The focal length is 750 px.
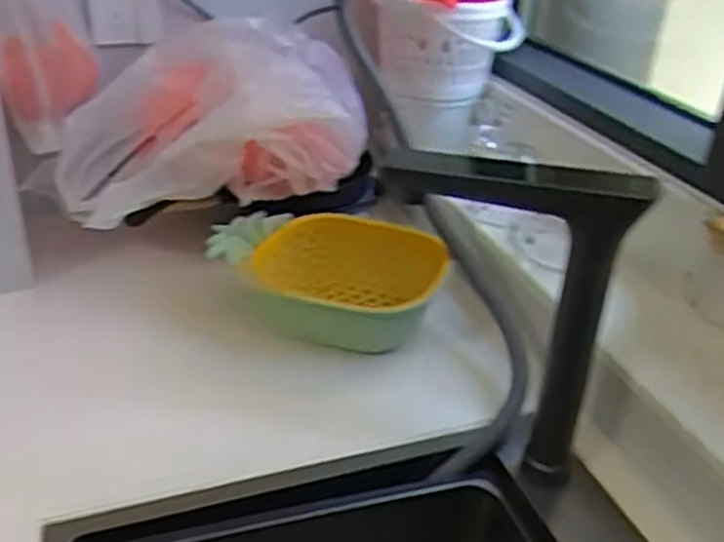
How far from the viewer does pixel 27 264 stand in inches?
40.10

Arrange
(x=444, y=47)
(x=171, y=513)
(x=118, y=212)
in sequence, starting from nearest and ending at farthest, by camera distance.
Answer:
(x=171, y=513), (x=118, y=212), (x=444, y=47)

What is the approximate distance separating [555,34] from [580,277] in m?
0.68

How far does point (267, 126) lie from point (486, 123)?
1.079 feet

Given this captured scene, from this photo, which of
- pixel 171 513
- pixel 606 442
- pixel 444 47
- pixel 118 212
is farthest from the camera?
pixel 444 47

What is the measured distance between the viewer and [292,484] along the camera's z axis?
67.0 centimetres

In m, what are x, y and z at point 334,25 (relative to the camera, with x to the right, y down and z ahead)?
(-0.034, -0.297, 0.910)

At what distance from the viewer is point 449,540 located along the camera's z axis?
2.319 ft

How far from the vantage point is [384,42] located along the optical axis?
3.247 ft

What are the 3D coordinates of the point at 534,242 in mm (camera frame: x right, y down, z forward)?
(192, -32, 838)

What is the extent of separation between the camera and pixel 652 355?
666 mm

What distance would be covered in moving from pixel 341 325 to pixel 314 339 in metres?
0.04

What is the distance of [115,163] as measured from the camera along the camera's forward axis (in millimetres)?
868

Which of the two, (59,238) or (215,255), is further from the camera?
(59,238)

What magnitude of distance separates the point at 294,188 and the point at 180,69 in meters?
0.19

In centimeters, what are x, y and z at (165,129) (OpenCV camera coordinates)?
(-22.7, -16.4, 86.7)

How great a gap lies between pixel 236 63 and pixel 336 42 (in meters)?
0.17

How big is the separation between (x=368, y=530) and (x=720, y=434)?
12.97 inches

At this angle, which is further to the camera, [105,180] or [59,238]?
[59,238]

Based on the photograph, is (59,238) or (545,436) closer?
(545,436)

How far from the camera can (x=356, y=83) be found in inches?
38.94

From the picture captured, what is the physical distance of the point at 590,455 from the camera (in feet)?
2.35

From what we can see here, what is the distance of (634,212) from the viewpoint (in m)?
0.54
